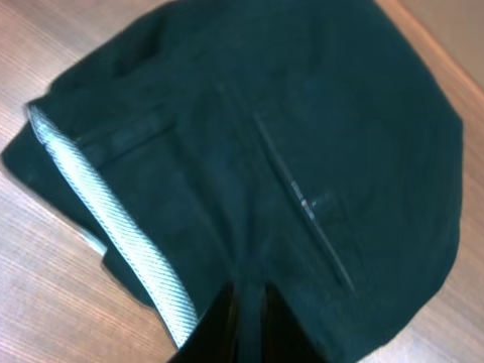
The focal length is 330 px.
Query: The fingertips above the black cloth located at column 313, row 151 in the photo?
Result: no
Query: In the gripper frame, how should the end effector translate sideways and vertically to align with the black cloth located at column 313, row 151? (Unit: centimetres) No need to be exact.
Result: 5 centimetres to the right and 3 centimetres down
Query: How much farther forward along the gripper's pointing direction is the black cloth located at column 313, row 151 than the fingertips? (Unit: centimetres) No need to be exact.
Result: 20 centimetres
